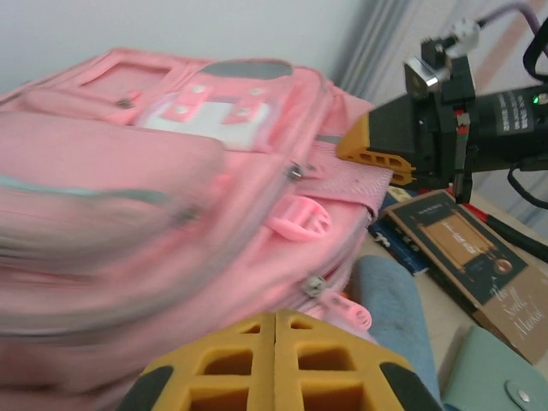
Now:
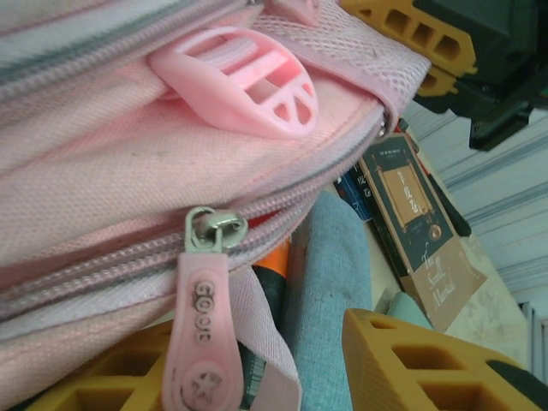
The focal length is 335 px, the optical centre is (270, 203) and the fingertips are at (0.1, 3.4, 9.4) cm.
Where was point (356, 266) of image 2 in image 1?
[405, 306]
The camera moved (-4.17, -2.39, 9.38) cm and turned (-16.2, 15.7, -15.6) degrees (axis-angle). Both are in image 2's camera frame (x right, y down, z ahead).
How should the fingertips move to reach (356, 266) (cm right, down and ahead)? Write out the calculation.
Same point in image 1: (405, 306)
Lens distortion: small
Corrected for the turn = (405, 306) rotated by (16.2, -15.7, 15.6) degrees = (287, 223)
Disparity in x = 287 - 356 = -69 px
Pixels from centre = 287 - 270 = 17 px
Depth = (focal length * move right - pixels from centre * move ahead) / disparity = (335 * (-4.17) - 17 * 9.38) / (-69) = (-1396.95 - 159.46) / (-69) = -1556.41 / (-69) = 22.6 cm
Right of the camera = (x - centre x) * depth / focal length = (356 - 270) * 22.6 / 335 = 5.8 cm
Down from the camera = (y - centre y) * depth / focal length = (266 - 203) * 22.6 / 335 = 4.3 cm
Offset = (right, down, depth) - fingertips = (5.8, 4.3, 22.6) - (0.1, 3.4, 9.4) = (5.7, 0.9, 13.2) cm
Is that point where the fingertips would close? no
